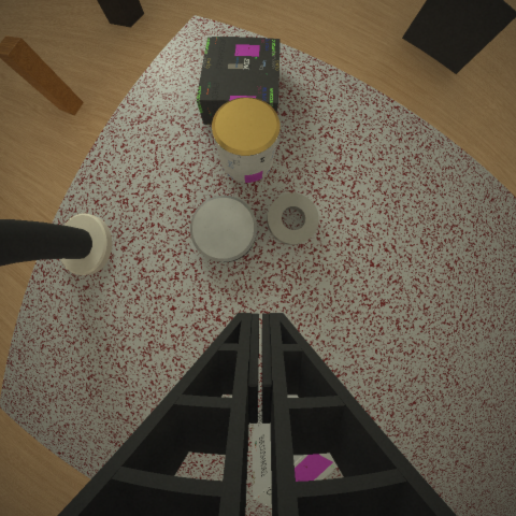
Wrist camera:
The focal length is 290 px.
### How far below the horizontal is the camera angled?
approximately 87 deg

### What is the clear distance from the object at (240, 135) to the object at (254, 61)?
approximately 0.7 inches

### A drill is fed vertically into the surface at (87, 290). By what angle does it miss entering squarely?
approximately 0 deg

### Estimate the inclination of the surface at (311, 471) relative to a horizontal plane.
approximately 0 deg

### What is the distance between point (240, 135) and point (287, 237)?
approximately 5.7 inches

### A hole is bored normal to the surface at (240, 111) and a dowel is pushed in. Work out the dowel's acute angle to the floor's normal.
approximately 0 deg

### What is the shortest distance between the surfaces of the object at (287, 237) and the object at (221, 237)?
approximately 0.6 inches

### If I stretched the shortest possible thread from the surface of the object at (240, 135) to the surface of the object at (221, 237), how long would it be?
approximately 1.1 inches

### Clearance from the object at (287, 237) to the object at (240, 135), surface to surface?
approximately 1.5 inches

